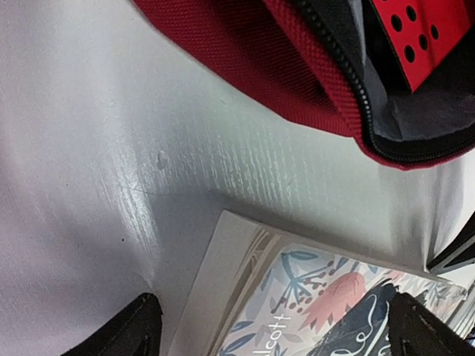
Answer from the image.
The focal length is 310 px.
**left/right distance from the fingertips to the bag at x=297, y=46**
Estimate: 0.4 cm right.

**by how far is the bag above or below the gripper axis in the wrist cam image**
About 8.1 cm up.

